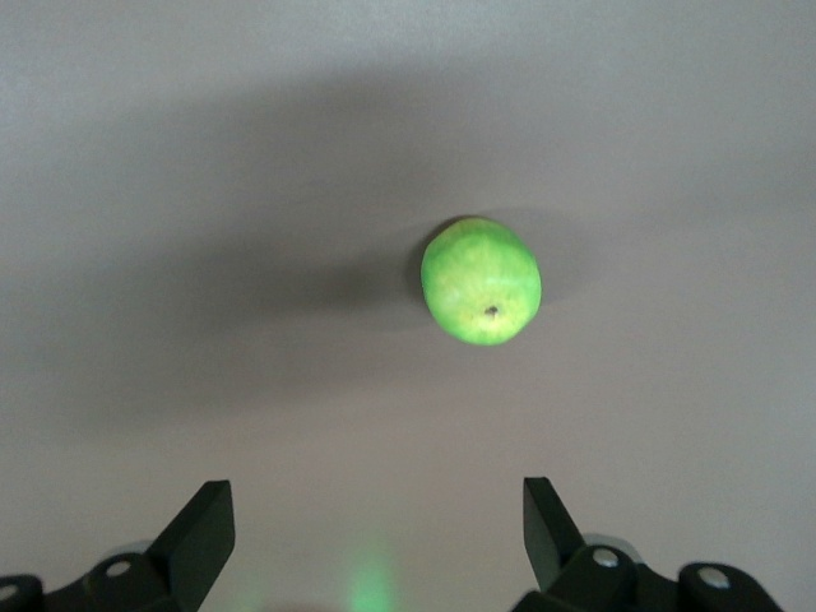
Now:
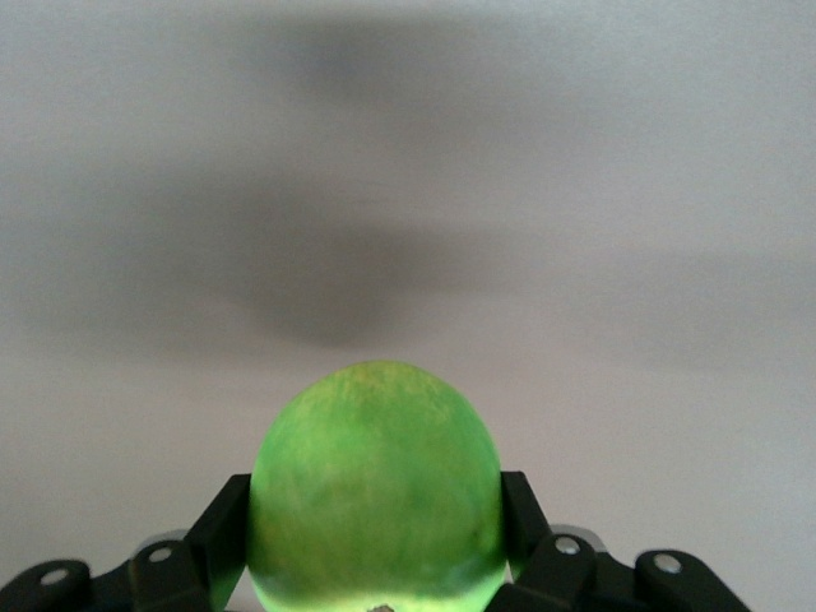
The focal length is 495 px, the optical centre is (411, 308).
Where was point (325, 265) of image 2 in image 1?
[288, 264]
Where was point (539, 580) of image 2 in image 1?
on the gripper
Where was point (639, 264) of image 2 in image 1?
[544, 198]
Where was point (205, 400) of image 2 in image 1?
[219, 412]
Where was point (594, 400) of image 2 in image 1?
[549, 329]
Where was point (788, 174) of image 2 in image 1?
[637, 93]
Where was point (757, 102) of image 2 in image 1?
[590, 42]
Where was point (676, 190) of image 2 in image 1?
[552, 129]
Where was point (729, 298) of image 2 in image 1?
[630, 209]
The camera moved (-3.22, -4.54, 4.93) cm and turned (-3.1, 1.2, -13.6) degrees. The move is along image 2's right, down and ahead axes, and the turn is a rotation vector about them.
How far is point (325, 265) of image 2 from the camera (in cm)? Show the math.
Match in image 1: (288, 264)
Lens distortion: small
With the camera's turn undone = (288, 264) rotated by (3.1, -1.2, 13.6) degrees = (293, 207)
Shift in y = 207 - 265 = -58 px
Pixels from centre = 207 - 308 = -101 px
Depth = (focal length × move down - pixels from centre × move ahead) / shift = (495 × (-4.54) - (-101) × 4.93) / (-58) = (-2247.3 - (-497.93)) / (-58) = -1749.37 / (-58) = 30.2 cm
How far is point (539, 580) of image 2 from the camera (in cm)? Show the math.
Match in image 1: it moves with the camera, so can't triangulate
Depth by eye ≈ 9.7 cm
